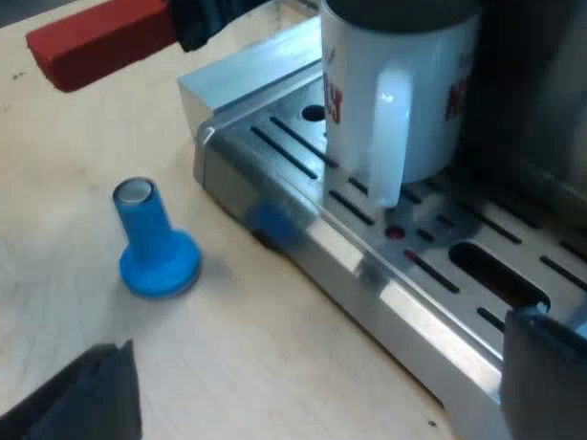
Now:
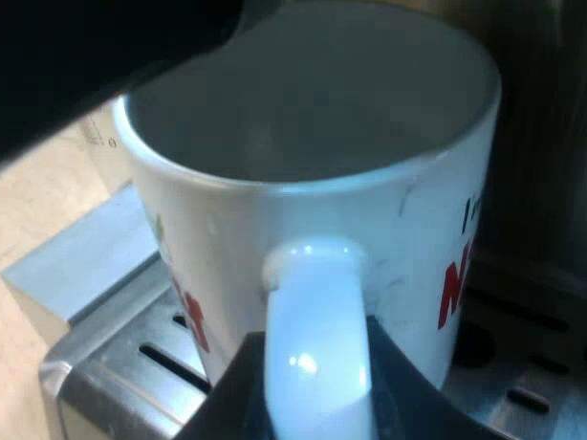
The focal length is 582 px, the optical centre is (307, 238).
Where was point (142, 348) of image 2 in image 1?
[252, 128]
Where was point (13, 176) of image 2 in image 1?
hidden
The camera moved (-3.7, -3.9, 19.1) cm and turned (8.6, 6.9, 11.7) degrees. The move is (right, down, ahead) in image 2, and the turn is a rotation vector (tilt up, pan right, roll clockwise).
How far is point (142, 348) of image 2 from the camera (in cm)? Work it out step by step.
In image 1: (252, 128)
Lens distortion: small
Corrected for the turn = (252, 128) rotated by (-8.6, -6.9, -11.7) degrees = (169, 235)
Parallax in y = 235 - 348 = -113 px
Pixels from centre = 235 - 238 = -3 px
Depth = (focal length · move down - pixels from centre · move ahead) / parallax = (582 · (-3.9) - (-3) · 19.1) / (-113) = (-2269.8 - (-57.3)) / (-113) = -2212.5 / (-113) = 19.6 cm
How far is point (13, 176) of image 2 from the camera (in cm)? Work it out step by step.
In image 1: hidden, so can't triangulate
Depth by eye ≈ 40.4 cm
